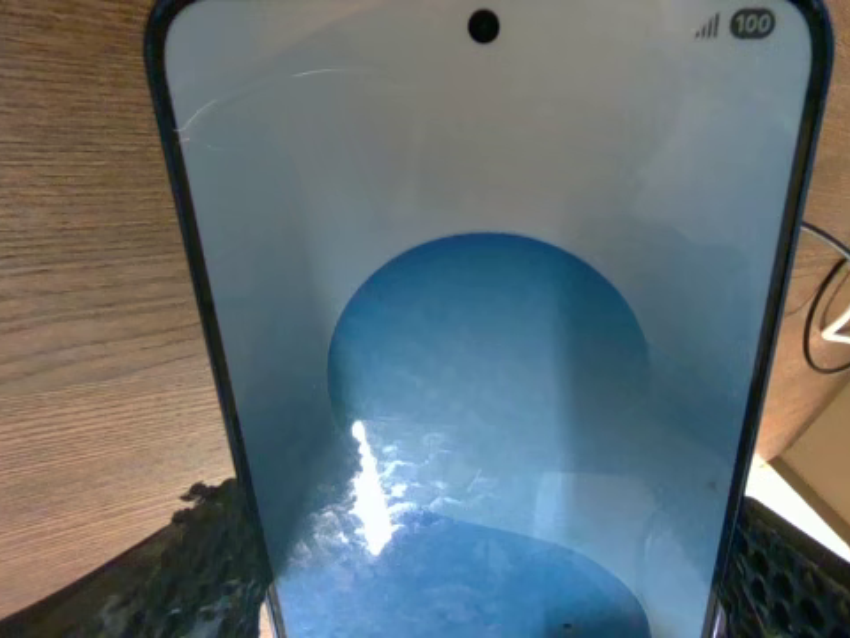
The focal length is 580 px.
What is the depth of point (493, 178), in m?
0.073
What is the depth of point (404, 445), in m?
0.087
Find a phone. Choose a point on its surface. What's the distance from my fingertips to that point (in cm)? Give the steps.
Where the fingertips would meet: at (496, 523), depth ≈ 9.5 cm
Phone: at (491, 178), depth ≈ 7.3 cm
Ahead = object depth − fingertip depth = 7.3 − 9.5 = -2.2 cm
Right of the fingertips ≈ 0.0 cm
Down from the fingertips ≈ -5.2 cm
Straight-line distance = √(ahead² + right² + down²) = √((-2.2)² + 0.0² + (-5.2)²) = 5.6 cm
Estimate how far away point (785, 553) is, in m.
0.080
